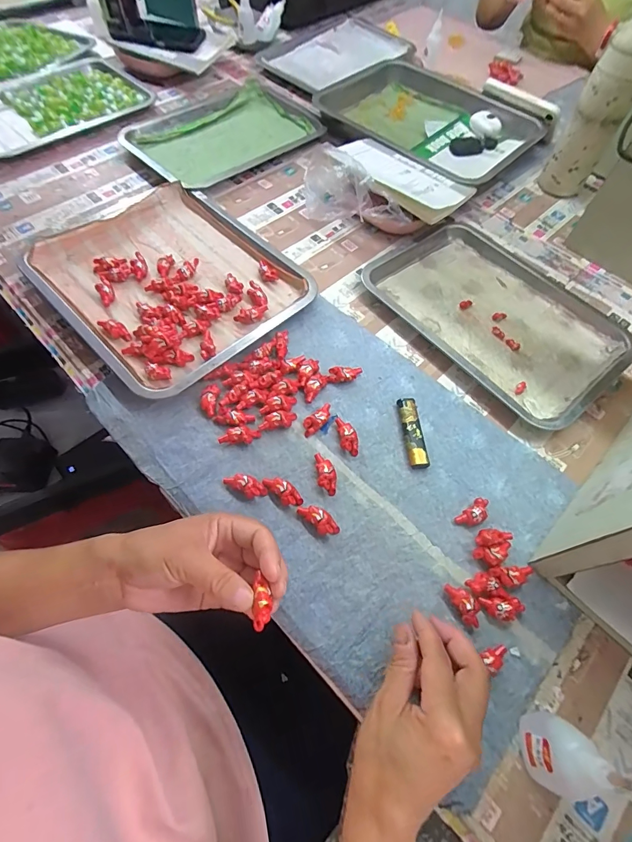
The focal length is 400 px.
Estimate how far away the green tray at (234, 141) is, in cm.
68.7
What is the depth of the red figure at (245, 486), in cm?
38.8
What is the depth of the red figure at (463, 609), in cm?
34.7
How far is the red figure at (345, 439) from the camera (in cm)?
42.1
